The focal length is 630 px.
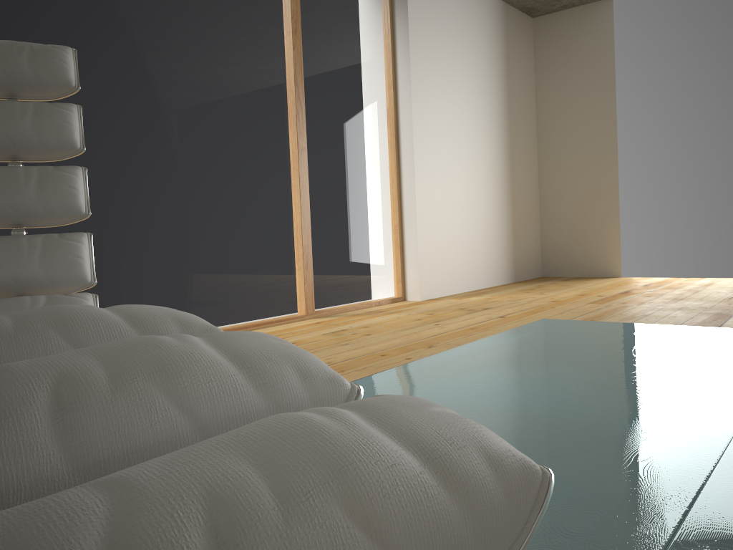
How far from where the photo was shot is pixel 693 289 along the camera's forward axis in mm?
4383

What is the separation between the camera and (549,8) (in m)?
5.74

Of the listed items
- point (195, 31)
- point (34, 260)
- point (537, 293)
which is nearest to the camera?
point (34, 260)

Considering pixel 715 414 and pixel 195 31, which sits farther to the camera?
pixel 195 31

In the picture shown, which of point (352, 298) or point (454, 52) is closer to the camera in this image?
point (352, 298)

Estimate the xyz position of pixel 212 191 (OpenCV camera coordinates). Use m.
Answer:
(-0.78, -0.33, 3.23)

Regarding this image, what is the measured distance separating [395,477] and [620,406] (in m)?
1.57

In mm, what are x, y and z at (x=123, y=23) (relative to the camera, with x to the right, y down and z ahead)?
(-1093, -1043, 2854)

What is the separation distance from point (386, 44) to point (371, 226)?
1.29 meters

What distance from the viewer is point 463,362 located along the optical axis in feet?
7.62

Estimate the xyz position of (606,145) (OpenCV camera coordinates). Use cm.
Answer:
(213, -99, 564)

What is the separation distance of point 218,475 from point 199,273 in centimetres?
300

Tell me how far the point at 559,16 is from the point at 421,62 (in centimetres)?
210

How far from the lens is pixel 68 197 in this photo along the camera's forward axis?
4.50ft

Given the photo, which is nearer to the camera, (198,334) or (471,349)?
(198,334)

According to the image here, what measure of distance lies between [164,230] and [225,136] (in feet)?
2.04

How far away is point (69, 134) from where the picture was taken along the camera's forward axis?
142 cm

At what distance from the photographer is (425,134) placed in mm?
4513

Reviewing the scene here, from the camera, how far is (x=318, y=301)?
3.84 meters

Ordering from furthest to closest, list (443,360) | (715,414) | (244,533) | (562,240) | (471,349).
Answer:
(562,240) > (471,349) > (443,360) > (715,414) > (244,533)

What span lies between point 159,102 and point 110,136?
1.05 ft

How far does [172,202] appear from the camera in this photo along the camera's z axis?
3.04 meters

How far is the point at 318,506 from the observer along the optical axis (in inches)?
10.3
